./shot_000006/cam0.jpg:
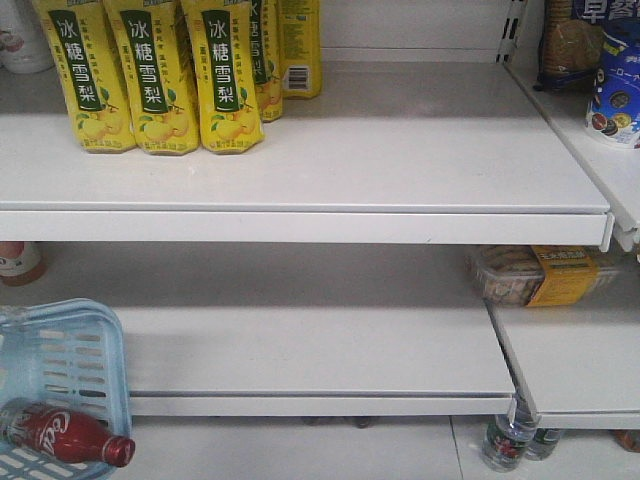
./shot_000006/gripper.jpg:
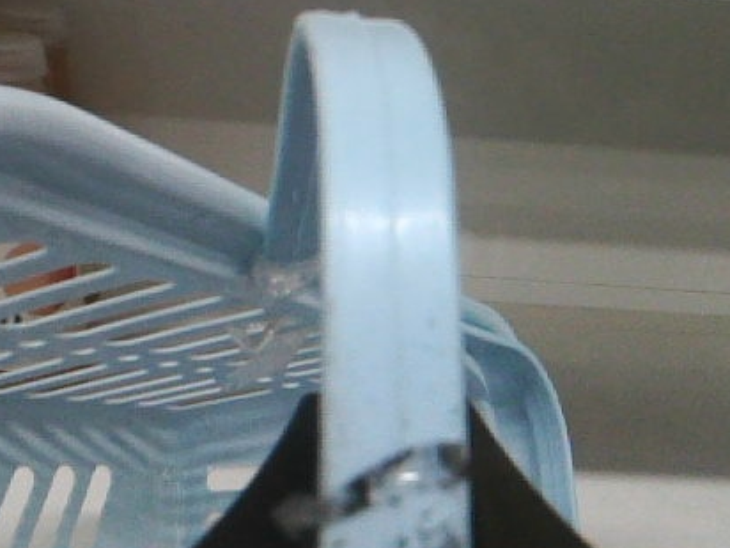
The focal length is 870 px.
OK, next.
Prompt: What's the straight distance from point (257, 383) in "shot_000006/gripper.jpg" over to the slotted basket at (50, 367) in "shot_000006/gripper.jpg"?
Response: Around 6.9 cm, point to point.

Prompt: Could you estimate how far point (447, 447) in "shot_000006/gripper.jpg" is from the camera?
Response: It's 8.2 cm away.

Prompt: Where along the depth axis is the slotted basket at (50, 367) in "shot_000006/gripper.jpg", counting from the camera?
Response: Somewhere near 24.5 cm.

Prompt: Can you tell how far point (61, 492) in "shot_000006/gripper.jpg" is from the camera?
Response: Depth: 30.1 cm.

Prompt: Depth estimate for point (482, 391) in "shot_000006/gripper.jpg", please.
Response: Looks like 28.4 cm.

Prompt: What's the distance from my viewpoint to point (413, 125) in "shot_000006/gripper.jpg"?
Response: Somewhere near 9.3 cm.

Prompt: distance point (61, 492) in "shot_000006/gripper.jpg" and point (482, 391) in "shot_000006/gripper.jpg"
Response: Approximately 14.5 cm.

